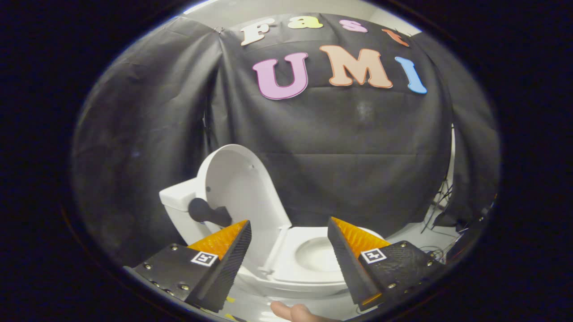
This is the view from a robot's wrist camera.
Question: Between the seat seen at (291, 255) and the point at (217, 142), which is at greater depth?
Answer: The point at (217, 142).

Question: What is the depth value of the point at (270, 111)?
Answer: ~74.1 cm.

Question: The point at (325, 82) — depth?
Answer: ~62.8 cm.

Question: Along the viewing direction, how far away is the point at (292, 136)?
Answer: ~75.0 cm.

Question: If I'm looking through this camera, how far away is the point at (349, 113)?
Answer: ~66.2 cm.

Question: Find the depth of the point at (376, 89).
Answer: ~57.7 cm.

